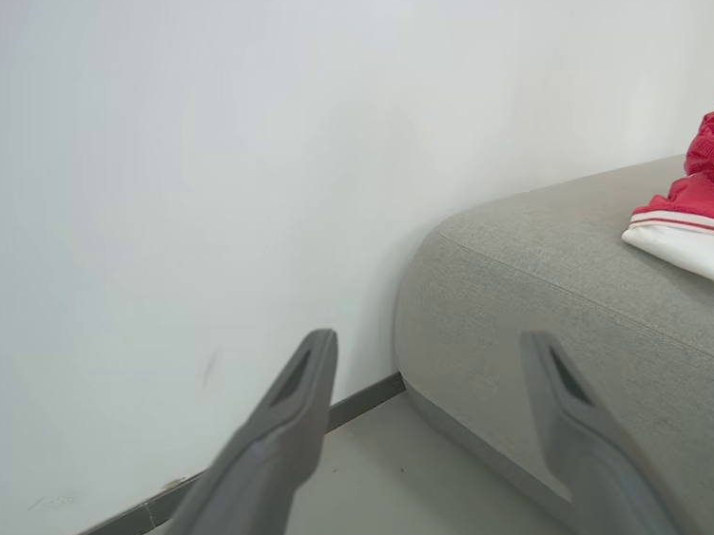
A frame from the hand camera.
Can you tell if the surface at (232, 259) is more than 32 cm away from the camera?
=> yes
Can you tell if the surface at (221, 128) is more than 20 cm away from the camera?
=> yes
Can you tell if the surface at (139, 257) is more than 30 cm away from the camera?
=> yes
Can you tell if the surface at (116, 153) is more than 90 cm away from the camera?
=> no
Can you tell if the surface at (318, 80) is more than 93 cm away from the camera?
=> no
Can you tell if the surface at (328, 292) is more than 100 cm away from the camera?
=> no
